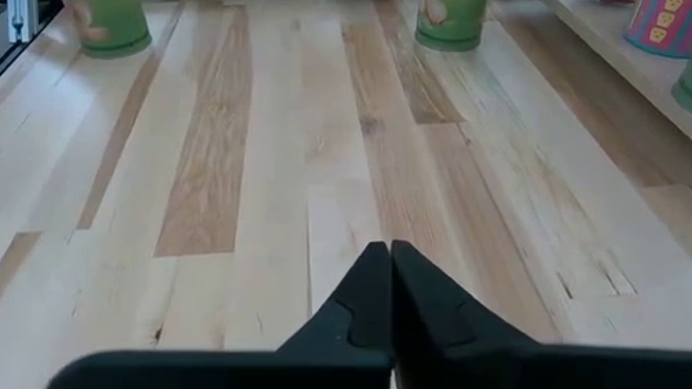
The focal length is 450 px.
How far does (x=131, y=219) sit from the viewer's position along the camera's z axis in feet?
0.916

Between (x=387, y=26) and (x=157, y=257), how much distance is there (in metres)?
0.353

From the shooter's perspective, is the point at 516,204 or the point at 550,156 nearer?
the point at 516,204

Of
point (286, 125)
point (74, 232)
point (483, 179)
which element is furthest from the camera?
point (286, 125)

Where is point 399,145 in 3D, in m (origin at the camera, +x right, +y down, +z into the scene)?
(0.040, -0.037, 0.336)

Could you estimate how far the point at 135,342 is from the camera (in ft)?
0.723

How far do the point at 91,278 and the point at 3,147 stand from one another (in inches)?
6.56

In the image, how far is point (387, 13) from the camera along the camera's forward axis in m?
0.511

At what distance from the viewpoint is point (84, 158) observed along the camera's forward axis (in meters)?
0.323

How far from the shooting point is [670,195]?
0.976 ft

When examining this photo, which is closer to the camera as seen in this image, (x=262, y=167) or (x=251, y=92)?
(x=262, y=167)

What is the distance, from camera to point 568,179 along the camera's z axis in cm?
31.0

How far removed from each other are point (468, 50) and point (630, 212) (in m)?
0.231

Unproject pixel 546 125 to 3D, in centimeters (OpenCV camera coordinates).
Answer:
(15.8, -5.4, 35.4)

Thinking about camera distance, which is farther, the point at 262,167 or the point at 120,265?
the point at 262,167

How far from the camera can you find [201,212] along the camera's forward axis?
0.934 ft

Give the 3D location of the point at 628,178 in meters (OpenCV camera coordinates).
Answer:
(0.194, -0.012, 0.310)

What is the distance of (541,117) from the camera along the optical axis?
1.191 ft

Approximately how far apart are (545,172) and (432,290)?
269mm

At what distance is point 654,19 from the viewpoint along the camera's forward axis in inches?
13.16

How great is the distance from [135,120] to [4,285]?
0.160 m

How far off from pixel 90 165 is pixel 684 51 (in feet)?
1.463

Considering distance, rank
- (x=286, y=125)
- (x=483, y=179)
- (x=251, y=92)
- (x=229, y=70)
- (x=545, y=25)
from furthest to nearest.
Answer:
(x=545, y=25) → (x=229, y=70) → (x=251, y=92) → (x=286, y=125) → (x=483, y=179)
